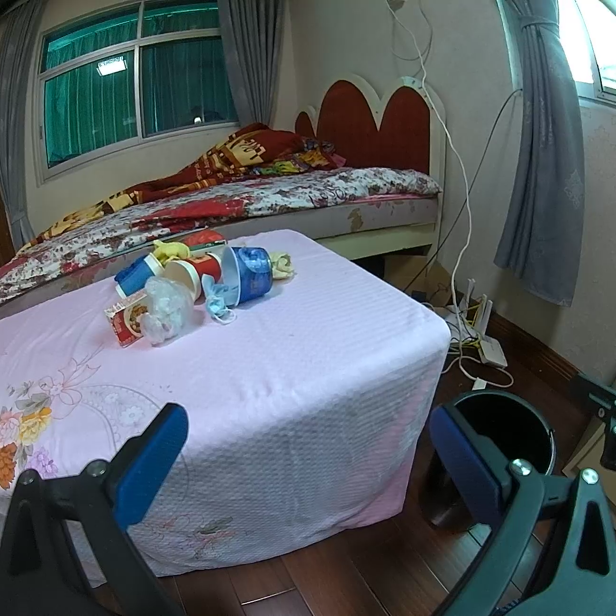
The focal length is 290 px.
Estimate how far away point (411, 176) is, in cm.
94.9
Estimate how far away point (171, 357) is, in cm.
31.6
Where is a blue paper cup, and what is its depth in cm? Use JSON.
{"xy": [248, 270], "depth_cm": 36.9}
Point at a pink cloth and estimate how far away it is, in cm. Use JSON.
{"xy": [305, 398], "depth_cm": 26.2}
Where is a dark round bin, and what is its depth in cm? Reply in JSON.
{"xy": [500, 415], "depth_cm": 47.2}
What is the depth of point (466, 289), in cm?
109.0
